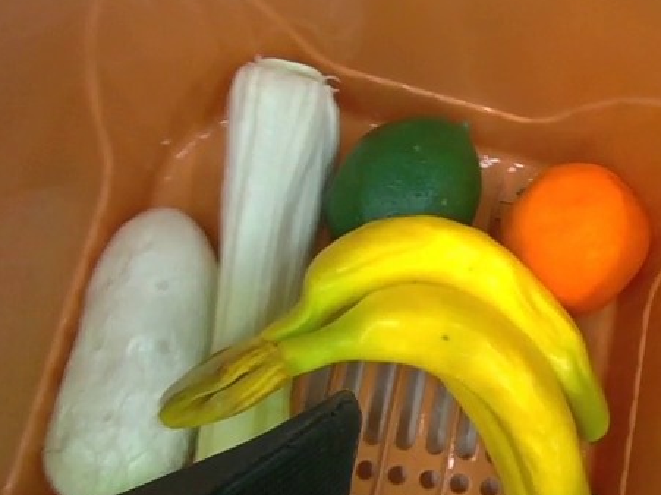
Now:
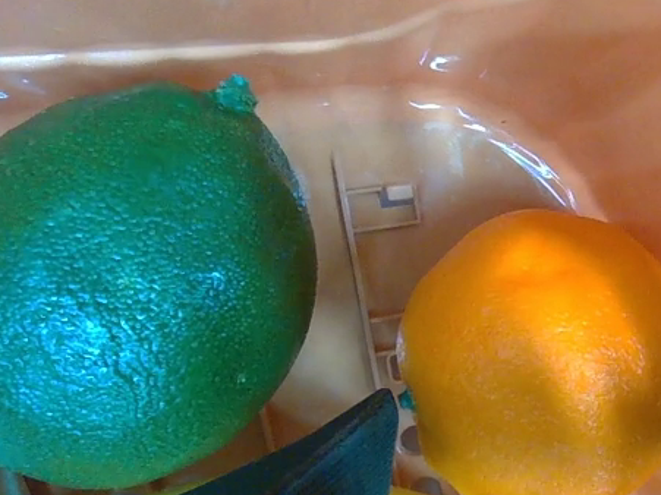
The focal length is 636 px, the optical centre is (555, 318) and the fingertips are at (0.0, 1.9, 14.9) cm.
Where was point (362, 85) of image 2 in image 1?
[519, 152]
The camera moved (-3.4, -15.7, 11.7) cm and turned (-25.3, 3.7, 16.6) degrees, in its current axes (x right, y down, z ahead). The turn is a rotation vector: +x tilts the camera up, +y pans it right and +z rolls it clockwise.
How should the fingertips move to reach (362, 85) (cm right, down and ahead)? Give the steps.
Same point in image 1: (519, 152)
Lens distortion: small
Without the rotation = (519, 152) rotated by (25.3, -3.7, -16.6) degrees = (357, -182)
Shift in y = -182 - 85 = -267 px
Pixels from centre = -182 - 318 = -500 px
Depth = (focal length · move down - pixels from centre · move ahead) / shift = (636 · (-15.7) - (-500) · 11.7) / (-267) = (-9985.2 - (-5850)) / (-267) = -4135.2 / (-267) = 15.5 cm
Right of the camera = (x - centre x) · depth / focal length = (362 - 555) · 15.5 / 636 = -4.7 cm
Down from the camera = (y - centre y) · depth / focal length = (85 - 318) · 15.5 / 636 = -5.7 cm
From the fingertips = (right, down, depth) - fingertips = (-4.7, -5.7, 15.5) - (0.0, 1.9, 14.9) = (-4.7, -7.6, 0.6) cm
If I closed now, would that point be between the fingertips? no
